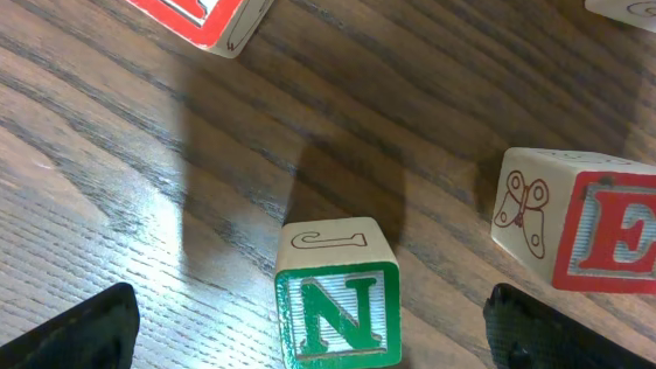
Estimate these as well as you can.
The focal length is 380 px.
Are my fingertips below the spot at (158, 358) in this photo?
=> no
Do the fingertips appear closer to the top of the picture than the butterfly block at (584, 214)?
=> no
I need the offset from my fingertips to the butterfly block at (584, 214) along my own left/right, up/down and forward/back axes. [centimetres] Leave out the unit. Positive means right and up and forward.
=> (6.4, 2.6, 0.3)
